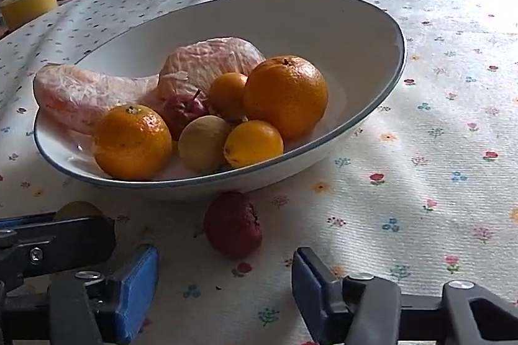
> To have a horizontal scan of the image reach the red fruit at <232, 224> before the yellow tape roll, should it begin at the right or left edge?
right
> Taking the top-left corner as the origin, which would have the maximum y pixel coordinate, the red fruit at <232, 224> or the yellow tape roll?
the red fruit
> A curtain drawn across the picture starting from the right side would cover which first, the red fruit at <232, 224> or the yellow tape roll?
the red fruit
